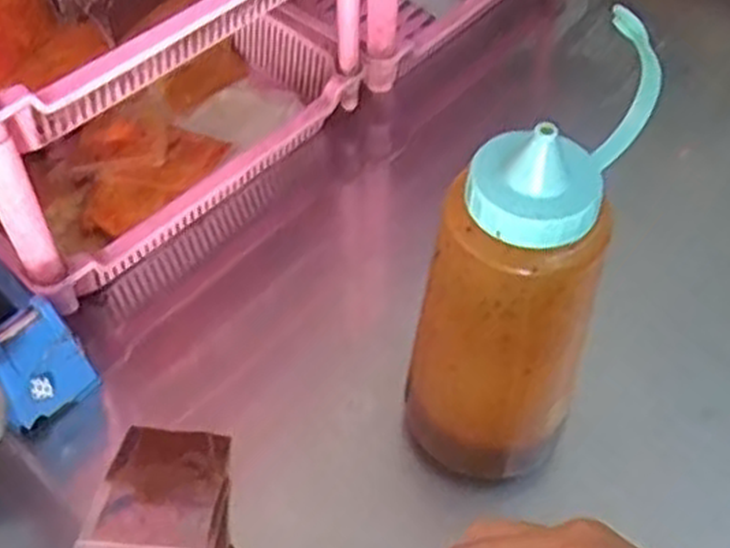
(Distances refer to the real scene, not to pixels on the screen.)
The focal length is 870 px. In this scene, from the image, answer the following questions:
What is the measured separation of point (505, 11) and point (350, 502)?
563 millimetres

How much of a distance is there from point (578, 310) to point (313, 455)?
213 mm

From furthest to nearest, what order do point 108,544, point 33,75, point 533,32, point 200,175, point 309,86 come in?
point 533,32, point 309,86, point 200,175, point 33,75, point 108,544

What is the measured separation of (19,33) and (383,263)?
1.560 feet

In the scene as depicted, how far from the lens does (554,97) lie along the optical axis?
106.9cm

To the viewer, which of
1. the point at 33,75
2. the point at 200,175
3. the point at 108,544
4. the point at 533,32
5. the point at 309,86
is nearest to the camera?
the point at 108,544

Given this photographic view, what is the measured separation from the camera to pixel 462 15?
2.487ft

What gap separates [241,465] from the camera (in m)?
0.522

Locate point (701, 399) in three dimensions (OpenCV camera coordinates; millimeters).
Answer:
(217, 81, 558)

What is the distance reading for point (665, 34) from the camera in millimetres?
908

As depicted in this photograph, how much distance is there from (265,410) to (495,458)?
0.152 meters

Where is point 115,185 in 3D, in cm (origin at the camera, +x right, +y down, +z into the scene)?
(-17.9, -6.4, 62.2)

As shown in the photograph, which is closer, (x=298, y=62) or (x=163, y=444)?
(x=163, y=444)

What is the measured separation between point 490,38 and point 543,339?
56.0 cm

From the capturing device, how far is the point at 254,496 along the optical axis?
512mm

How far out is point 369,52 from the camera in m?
0.683

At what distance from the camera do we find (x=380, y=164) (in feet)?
2.554

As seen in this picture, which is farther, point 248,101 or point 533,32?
point 533,32

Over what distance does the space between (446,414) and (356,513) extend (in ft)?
0.306

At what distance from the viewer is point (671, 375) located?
57.2 cm

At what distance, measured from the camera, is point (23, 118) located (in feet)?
1.547

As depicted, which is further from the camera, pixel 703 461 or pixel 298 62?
pixel 298 62

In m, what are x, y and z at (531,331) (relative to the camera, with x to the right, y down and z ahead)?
(0.077, 0.027, 0.404)
